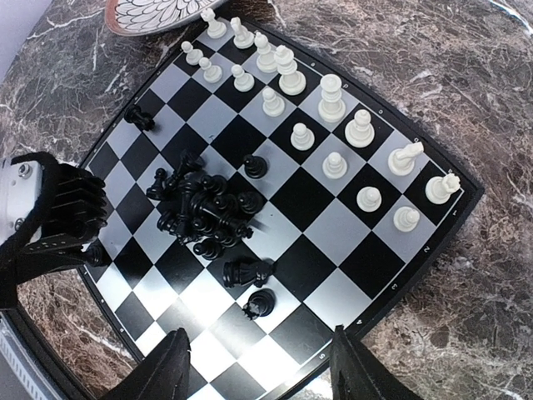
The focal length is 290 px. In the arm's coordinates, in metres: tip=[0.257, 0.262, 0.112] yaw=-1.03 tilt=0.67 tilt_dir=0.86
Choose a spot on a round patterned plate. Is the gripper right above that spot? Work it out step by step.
Round patterned plate: at (158, 12)
Going straight down, the gripper lands at: (292, 304)
Error right in the image ~ -0.142 m
Error up in the image ~ 0.298 m
Image right, in the arm's axes = (cos(yaw), sin(yaw)) = (cos(-1.03), sin(-1.03)) = (0.515, -0.857)
Image up, in the arm's axes = (-sin(yaw), cos(yaw)) = (0.857, 0.515)
Move = error right * image right + error up * image up = -0.142 * (0.515, -0.857) + 0.298 * (0.857, 0.515) = (0.182, 0.275) m
Goal = tip + move = (0.257, 0.262) + (0.182, 0.275) = (0.439, 0.537) m
Length of the move = sqrt(0.182**2 + 0.275**2) = 0.330 m
Lined up (within 0.02 m)? 0.330 >= 0.02, so no
